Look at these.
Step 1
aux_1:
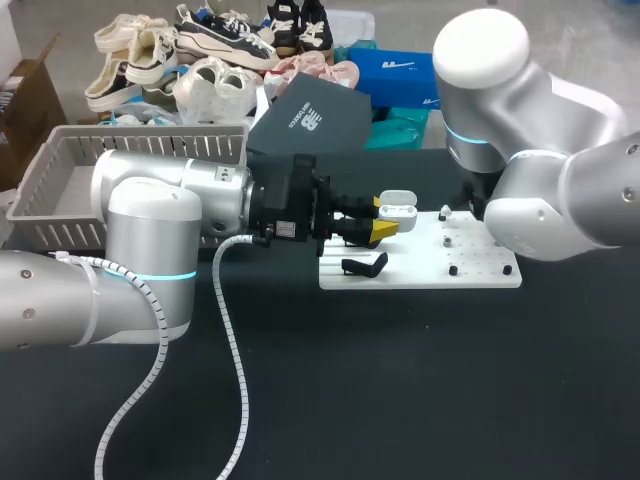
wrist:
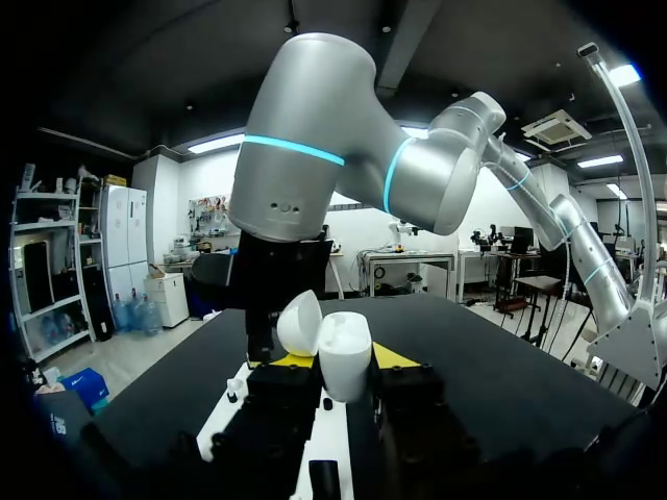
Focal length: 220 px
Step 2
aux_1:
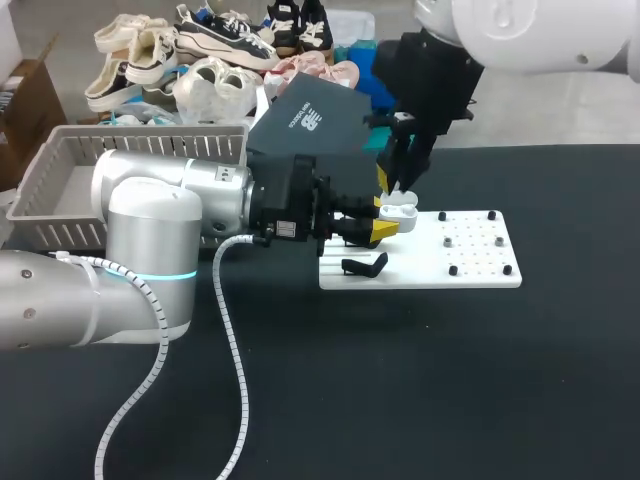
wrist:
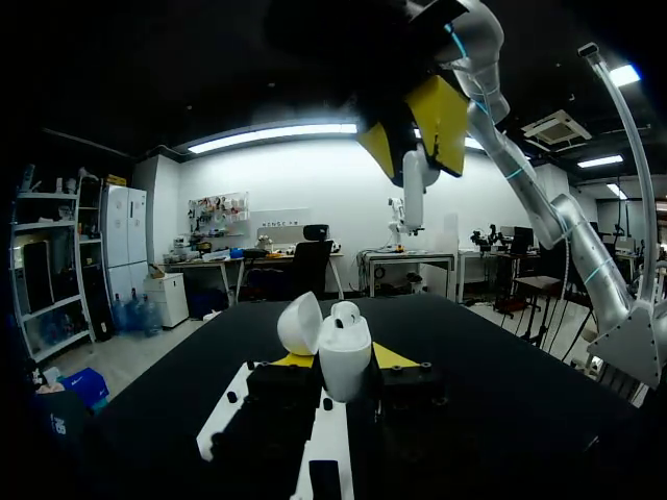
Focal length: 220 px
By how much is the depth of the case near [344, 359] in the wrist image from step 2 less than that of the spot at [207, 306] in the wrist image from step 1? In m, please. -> 2.24m
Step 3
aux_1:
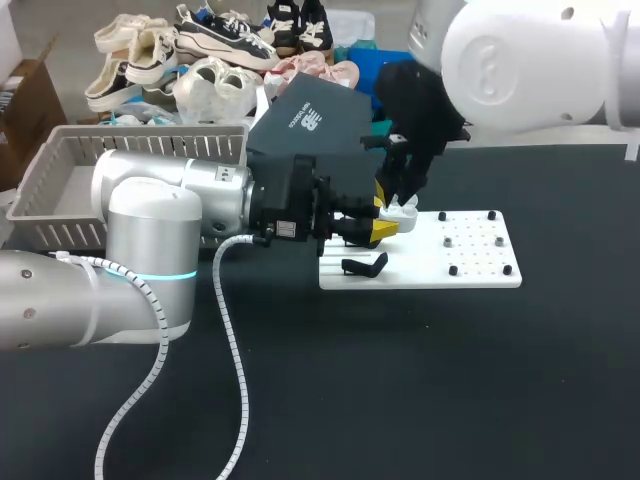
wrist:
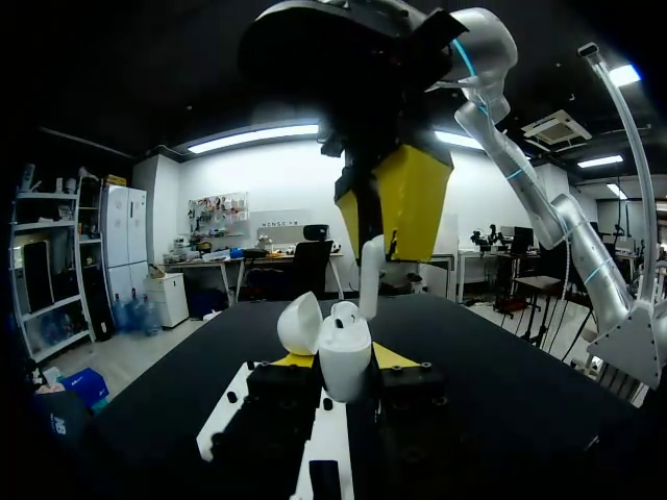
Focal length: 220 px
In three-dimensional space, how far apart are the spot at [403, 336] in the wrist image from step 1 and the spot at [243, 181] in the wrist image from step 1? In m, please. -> 0.39m
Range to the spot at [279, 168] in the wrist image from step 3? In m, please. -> 2.97m
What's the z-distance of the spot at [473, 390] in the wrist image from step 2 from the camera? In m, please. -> 0.22m
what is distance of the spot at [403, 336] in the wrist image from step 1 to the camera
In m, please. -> 0.42m
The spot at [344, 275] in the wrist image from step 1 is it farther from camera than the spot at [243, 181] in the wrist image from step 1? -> Yes
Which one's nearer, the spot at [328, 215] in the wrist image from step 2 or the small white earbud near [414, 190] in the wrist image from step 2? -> The small white earbud near [414, 190] in the wrist image from step 2
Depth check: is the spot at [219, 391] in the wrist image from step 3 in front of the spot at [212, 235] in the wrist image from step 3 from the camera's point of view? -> Yes
